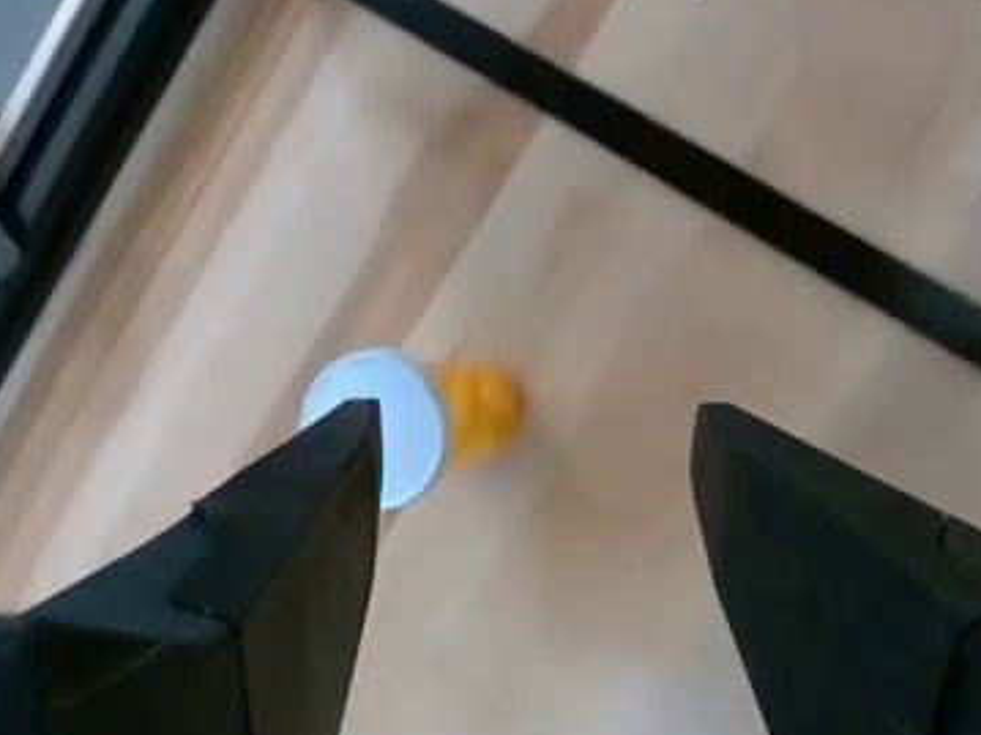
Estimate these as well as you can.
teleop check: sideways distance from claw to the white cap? Left by 2.7 centimeters
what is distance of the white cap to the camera 14.7 centimeters
